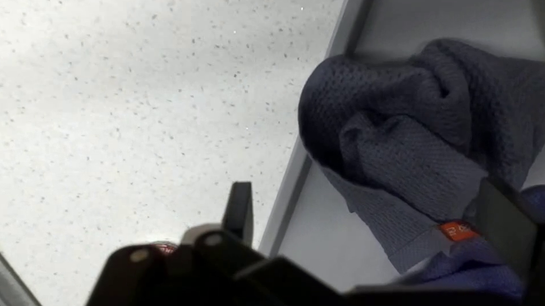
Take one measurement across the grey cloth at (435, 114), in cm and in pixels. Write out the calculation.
Actual size ≈ 14.3 cm
Edge pixels: (339, 191), (506, 58)
Size in the image = √((506 - 339)² + (191 - 58)²) = 213 px
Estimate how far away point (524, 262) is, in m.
0.125
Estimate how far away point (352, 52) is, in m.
0.283
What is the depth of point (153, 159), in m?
0.337
